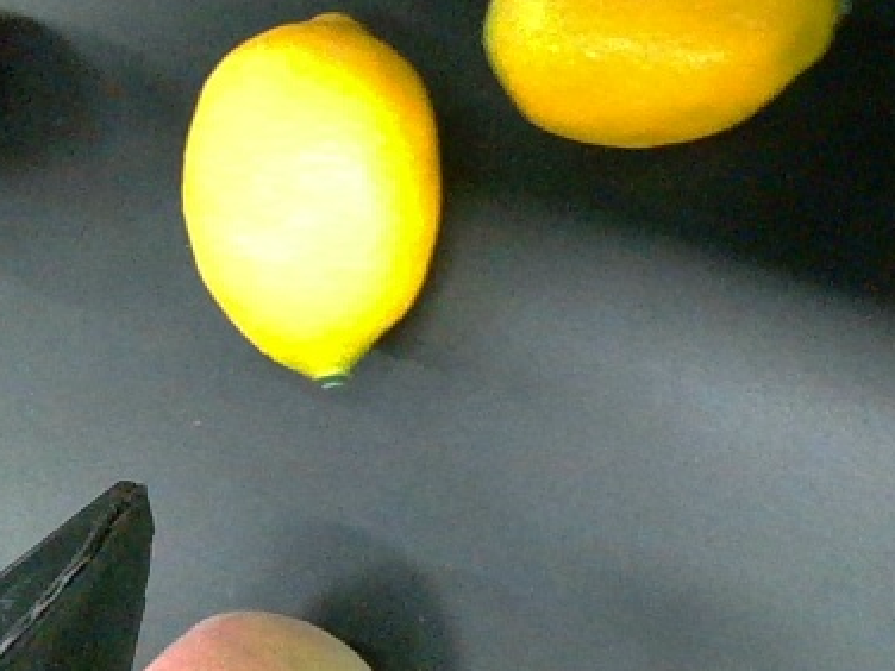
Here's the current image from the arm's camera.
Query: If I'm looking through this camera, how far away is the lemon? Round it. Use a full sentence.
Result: The range from the camera to the lemon is 9 in.
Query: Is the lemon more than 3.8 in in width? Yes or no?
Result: No
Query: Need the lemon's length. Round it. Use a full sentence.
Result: The span of the lemon along its longest direction is 4 in.
